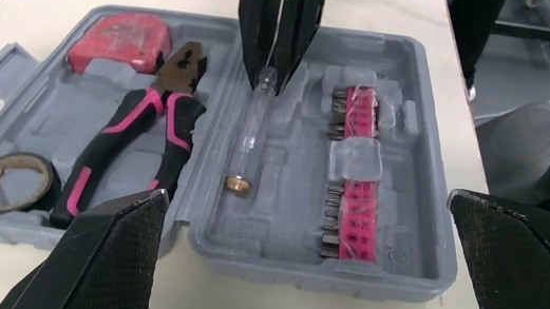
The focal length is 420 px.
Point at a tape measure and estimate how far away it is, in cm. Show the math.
Location: (120, 39)
Opposite edges: (76, 42), (171, 43)
Size in pixels = sqrt((171 - 76)^2 + (43 - 42)^2) = 95 px
True size: about 6.4 cm
Depth = focal length * true size / size in pixels = 420 * 6.4 / 95 = 28.3 cm
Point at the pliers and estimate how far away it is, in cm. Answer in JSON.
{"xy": [122, 135], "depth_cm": 23.4}
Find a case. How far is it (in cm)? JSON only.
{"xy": [313, 272], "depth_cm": 17.7}
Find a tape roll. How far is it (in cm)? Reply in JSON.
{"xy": [12, 184], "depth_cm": 21.6}
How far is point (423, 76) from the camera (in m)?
0.273
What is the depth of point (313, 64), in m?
0.292
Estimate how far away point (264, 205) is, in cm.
21.1
